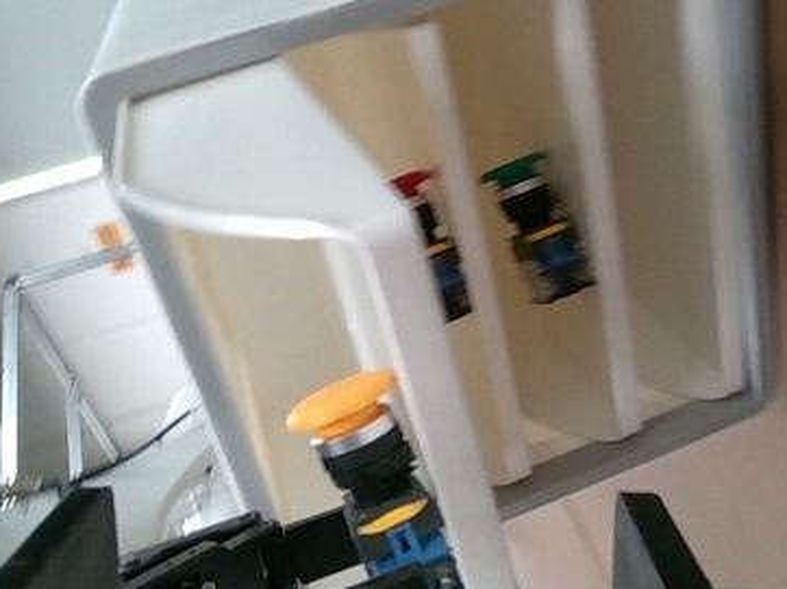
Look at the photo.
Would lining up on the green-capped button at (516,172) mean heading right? yes
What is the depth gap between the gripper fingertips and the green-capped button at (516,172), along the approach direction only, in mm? 286mm
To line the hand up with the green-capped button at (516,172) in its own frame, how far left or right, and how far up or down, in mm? right by 62mm / up by 61mm
